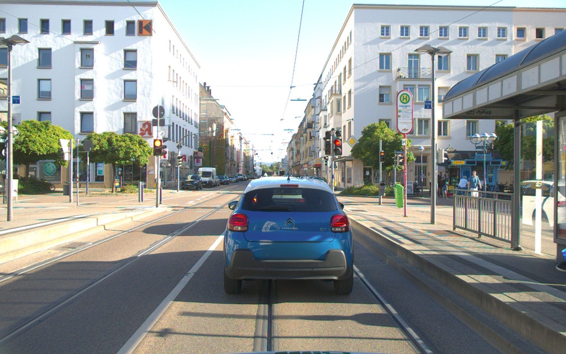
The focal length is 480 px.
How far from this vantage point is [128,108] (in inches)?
1880

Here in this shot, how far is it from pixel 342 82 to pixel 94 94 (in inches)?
1080

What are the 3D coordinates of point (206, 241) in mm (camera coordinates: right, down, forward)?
(-1898, 1484, 11078)

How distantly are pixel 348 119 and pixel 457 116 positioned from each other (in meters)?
43.7

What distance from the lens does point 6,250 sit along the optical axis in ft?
28.1

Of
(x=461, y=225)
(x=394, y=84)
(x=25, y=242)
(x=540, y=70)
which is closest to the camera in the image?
(x=540, y=70)

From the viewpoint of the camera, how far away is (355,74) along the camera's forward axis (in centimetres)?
4842

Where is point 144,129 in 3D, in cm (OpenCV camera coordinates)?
(-1426, -422, 4757)

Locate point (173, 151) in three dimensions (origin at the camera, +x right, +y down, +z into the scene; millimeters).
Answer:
(-11796, -2223, 49324)

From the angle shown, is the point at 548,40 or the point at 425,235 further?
the point at 425,235

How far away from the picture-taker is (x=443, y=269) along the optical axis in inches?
251

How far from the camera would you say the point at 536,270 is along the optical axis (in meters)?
6.24

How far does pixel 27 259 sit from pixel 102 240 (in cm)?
254

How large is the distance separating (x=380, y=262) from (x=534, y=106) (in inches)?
144

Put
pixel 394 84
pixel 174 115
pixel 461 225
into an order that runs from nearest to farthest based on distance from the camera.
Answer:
pixel 461 225, pixel 394 84, pixel 174 115

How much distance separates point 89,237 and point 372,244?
686 centimetres

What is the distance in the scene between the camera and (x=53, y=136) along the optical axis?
3812 centimetres

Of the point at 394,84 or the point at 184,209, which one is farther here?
the point at 394,84

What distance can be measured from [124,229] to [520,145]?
10496 millimetres

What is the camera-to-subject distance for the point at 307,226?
19.2 ft

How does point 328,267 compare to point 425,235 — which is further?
point 425,235

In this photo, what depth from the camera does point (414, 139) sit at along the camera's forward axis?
47.7 meters

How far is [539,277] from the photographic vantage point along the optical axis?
575 centimetres
